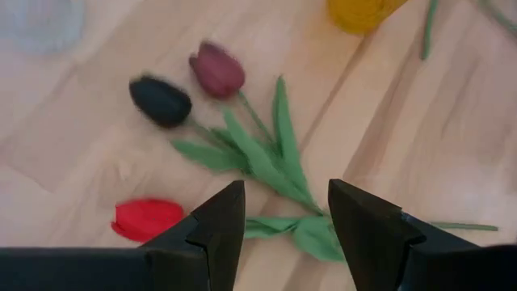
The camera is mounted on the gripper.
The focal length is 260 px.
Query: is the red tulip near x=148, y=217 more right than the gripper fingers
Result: no
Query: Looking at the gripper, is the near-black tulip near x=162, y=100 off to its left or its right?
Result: Going by the photo, left.
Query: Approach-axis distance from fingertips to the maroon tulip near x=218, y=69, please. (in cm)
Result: Looks like 12.3 cm.
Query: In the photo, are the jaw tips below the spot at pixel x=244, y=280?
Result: No.
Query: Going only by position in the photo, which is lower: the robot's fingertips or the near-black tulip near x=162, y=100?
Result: In the photo, the robot's fingertips appear lower than the near-black tulip near x=162, y=100.
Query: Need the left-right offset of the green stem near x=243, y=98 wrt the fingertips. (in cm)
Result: It comes to 2.6 cm left.
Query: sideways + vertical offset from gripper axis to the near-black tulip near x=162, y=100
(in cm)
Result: The sideways and vertical offset from the gripper's axis to the near-black tulip near x=162, y=100 is 8.3 cm left and 2.2 cm up.
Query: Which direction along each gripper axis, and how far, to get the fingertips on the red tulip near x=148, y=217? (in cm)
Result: The hand-frame displacement from the fingertips to the red tulip near x=148, y=217 is 8.9 cm left, 5.3 cm down and 5.9 cm forward.
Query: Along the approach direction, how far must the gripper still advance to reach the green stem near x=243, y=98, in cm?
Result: About 14.1 cm, forward only.
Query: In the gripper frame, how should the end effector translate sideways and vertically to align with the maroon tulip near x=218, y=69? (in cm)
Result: Aligning the claw with the maroon tulip near x=218, y=69 in the gripper's own frame takes 4.5 cm left and 4.3 cm up.
